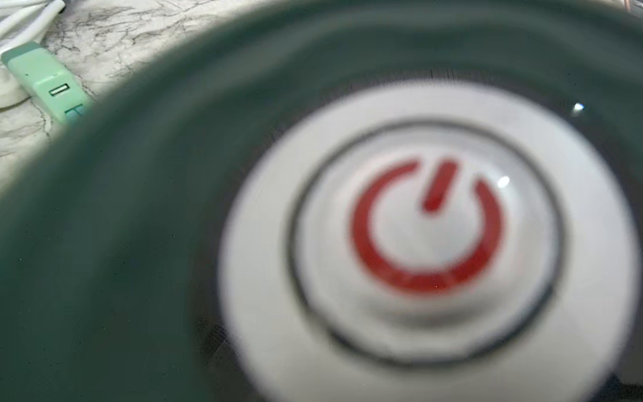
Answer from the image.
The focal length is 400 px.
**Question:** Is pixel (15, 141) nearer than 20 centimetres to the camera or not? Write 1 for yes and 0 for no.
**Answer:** 0

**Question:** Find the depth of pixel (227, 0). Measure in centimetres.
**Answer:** approximately 43.9 centimetres

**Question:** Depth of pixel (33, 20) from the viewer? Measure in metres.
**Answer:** approximately 0.414 metres

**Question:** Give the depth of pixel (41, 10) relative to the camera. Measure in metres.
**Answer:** approximately 0.438 metres

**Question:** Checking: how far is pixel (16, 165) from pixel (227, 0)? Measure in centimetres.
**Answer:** approximately 22.4 centimetres

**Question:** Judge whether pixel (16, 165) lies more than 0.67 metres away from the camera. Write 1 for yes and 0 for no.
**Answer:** 0

